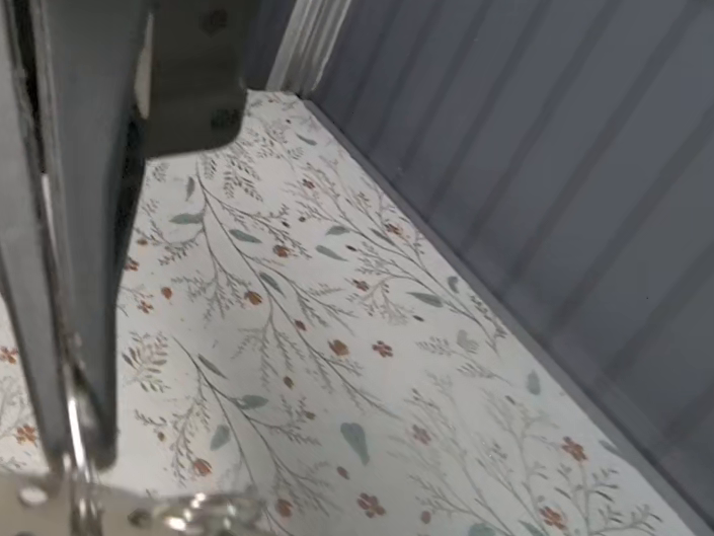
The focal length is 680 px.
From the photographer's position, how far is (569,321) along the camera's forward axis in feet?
2.320

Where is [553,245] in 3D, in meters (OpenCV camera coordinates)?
(0.163, -0.024, 0.712)

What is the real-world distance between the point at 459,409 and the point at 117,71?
0.508m

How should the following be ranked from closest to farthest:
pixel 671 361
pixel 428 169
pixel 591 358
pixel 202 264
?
pixel 202 264 < pixel 671 361 < pixel 591 358 < pixel 428 169

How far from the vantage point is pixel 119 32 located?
9.8cm

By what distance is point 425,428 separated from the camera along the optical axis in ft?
1.797

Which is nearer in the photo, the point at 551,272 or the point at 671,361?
the point at 671,361

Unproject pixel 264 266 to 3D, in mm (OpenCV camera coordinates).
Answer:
(-83, -1, 606)

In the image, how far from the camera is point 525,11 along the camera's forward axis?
2.312 ft

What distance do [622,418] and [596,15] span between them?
0.316m

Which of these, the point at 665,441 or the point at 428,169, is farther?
the point at 428,169

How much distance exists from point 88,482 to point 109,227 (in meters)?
0.034

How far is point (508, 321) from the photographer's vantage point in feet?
2.298

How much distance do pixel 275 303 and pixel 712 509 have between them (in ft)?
1.125

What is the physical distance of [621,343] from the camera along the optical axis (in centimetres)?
67.5

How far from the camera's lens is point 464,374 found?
2.015 ft

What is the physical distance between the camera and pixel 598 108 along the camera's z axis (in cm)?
66.6

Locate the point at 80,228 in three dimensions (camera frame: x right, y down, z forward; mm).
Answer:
(-39, -5, 92)

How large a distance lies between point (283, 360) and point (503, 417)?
17.4cm

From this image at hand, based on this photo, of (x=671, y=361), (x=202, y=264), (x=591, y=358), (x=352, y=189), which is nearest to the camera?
(x=202, y=264)

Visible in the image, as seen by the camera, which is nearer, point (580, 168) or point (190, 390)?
point (190, 390)

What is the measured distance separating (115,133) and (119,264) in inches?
1.22

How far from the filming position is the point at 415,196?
0.830 m
